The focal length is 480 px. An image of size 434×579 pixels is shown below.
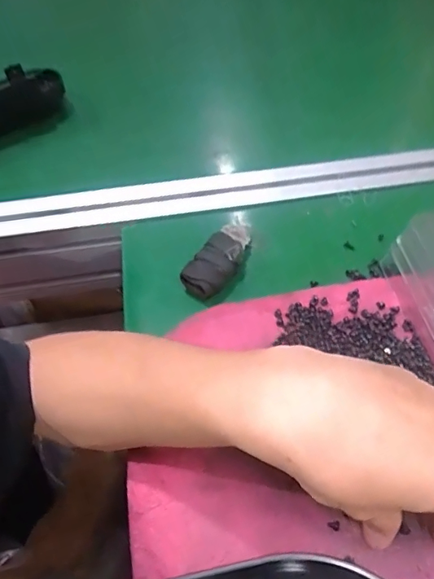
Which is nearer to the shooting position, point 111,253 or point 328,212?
point 328,212

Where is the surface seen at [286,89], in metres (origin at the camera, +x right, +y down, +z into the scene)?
(0.147, -0.402, 1.064)

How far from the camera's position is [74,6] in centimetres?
67.2

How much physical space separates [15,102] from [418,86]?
964 millimetres

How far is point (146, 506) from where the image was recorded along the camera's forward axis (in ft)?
0.86

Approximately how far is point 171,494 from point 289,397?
0.13 m

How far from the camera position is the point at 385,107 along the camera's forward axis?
1.18 m

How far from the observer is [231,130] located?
1.09 meters

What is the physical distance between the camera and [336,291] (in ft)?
1.13

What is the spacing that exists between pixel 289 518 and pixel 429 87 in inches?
45.76

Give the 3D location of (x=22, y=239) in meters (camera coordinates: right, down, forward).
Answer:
(-0.160, -0.038, 0.424)

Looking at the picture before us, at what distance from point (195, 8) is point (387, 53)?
48.3 centimetres

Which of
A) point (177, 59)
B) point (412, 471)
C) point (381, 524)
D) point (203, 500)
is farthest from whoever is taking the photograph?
point (177, 59)

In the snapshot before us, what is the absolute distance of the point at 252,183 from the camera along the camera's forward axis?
17.25 inches

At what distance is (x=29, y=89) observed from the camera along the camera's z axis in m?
0.50

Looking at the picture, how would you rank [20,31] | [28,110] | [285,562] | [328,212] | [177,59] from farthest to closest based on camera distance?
[177,59] → [20,31] → [28,110] → [328,212] → [285,562]

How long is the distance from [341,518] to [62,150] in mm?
441

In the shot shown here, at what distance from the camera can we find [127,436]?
0.25 meters

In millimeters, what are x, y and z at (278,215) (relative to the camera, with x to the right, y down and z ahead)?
(52, -58, 409)

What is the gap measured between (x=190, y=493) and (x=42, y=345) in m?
0.14

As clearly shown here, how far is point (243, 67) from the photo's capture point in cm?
98.5

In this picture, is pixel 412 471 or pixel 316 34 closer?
pixel 412 471

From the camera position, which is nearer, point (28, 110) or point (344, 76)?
point (28, 110)
